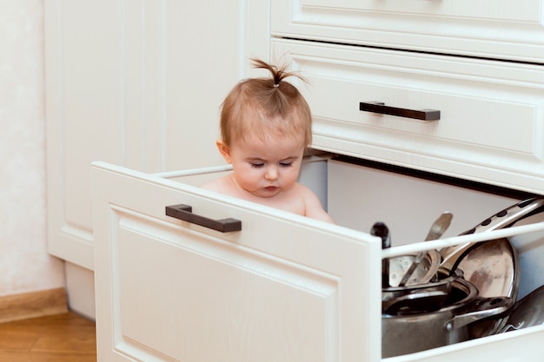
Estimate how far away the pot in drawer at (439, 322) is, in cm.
205.6
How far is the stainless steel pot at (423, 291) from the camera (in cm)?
207.5
